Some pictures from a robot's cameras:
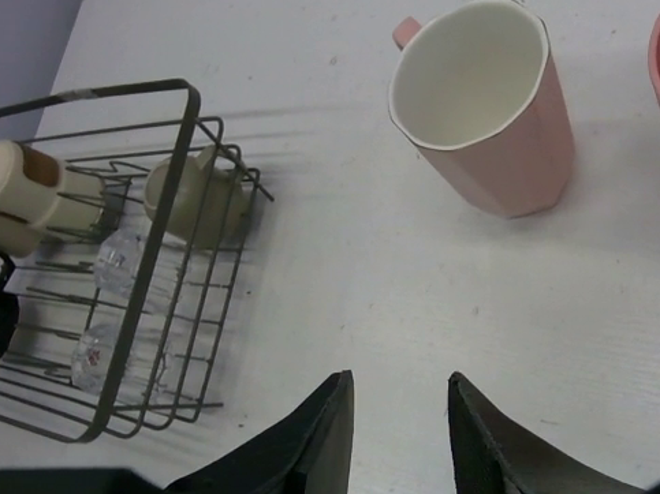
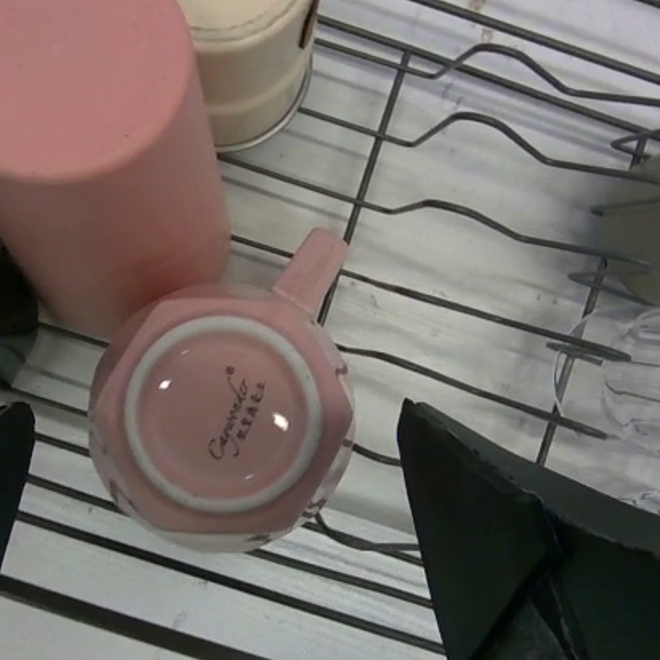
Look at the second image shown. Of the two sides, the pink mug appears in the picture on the left.
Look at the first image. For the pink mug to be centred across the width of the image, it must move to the left.
